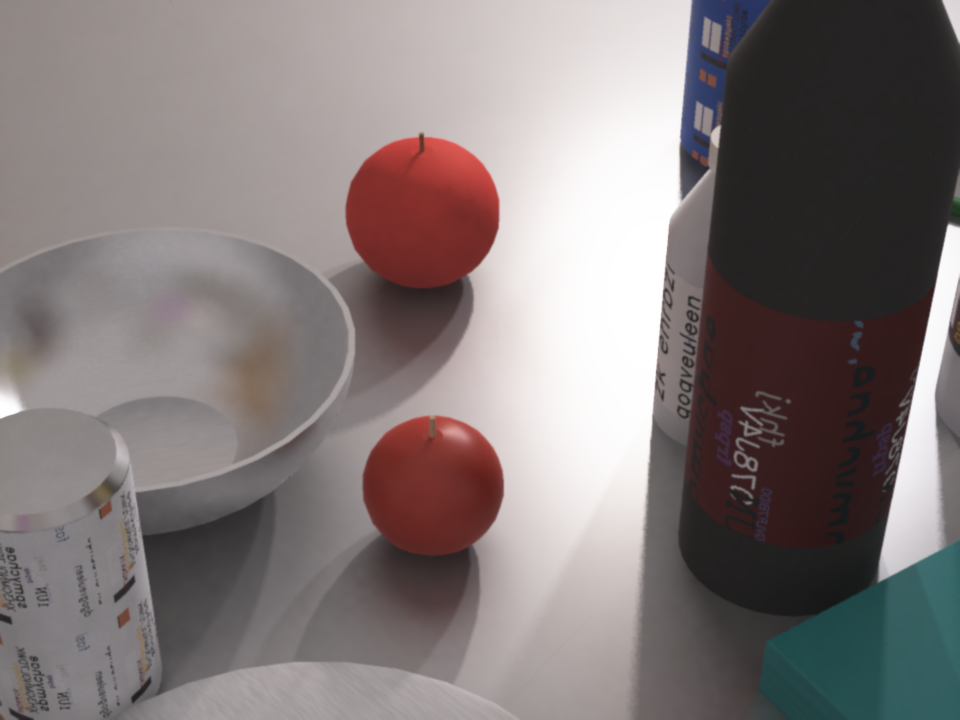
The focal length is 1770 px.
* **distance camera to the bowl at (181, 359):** 86.2 cm
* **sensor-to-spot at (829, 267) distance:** 63.4 cm
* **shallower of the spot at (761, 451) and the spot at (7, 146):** the spot at (761, 451)
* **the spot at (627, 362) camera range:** 87.9 cm
